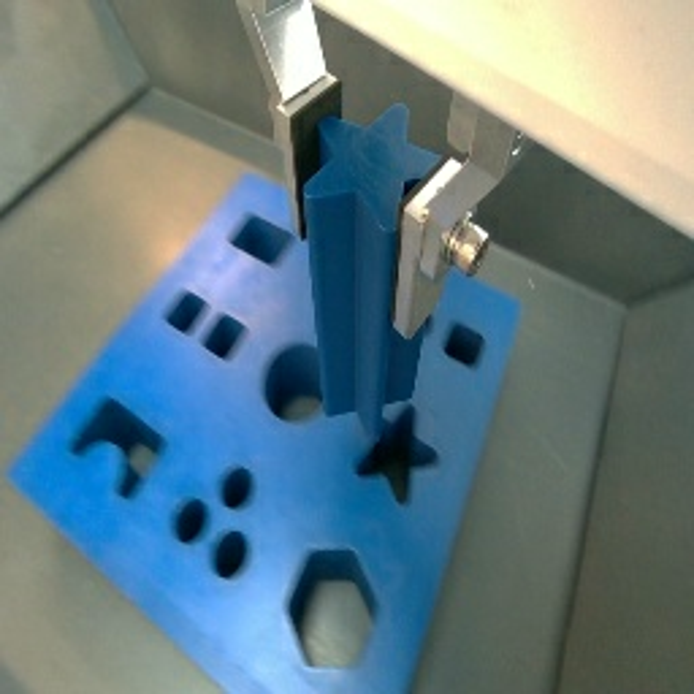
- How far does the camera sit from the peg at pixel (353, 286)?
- I'd estimate 5.4 inches.
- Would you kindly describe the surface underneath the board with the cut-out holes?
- It is a plain greyish surface with raised walls around it, like the inside of a bin.
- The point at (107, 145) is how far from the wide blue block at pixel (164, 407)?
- The distance is about 12.3 inches.
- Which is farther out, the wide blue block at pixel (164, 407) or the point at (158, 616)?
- Looks like the wide blue block at pixel (164, 407).
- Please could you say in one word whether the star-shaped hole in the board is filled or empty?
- Empty
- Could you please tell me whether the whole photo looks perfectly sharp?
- No, the photo looks rather soft and slightly blurry.
